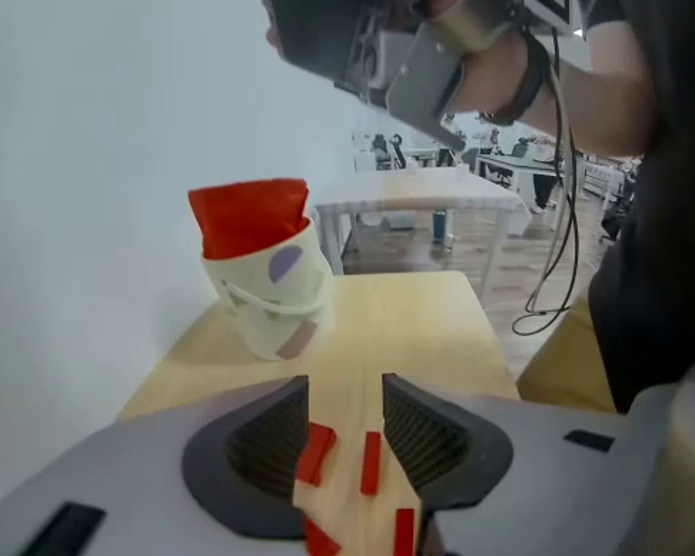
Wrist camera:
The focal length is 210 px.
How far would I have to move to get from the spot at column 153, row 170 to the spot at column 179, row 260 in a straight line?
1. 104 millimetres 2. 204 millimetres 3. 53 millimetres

2

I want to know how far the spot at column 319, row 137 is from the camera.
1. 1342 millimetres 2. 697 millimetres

1

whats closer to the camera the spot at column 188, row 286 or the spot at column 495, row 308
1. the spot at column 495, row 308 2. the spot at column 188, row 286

2

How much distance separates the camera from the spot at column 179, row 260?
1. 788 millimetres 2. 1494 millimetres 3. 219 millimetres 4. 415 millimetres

4

